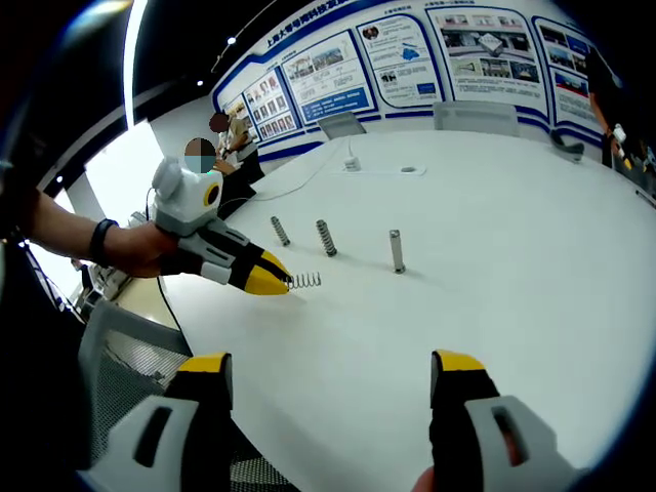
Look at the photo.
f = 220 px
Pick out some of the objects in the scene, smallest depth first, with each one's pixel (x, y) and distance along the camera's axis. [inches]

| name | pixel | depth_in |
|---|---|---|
| silver metal bolt | [399, 267] | 10.1 |
| grey mesh chair | [492, 118] | 24.6 |
| grey mesh chair | [342, 124] | 61.7 |
| blue white wall poster | [327, 78] | 75.6 |
| blue white wall poster | [270, 107] | 105.7 |
| blue white wall poster | [236, 108] | 120.8 |

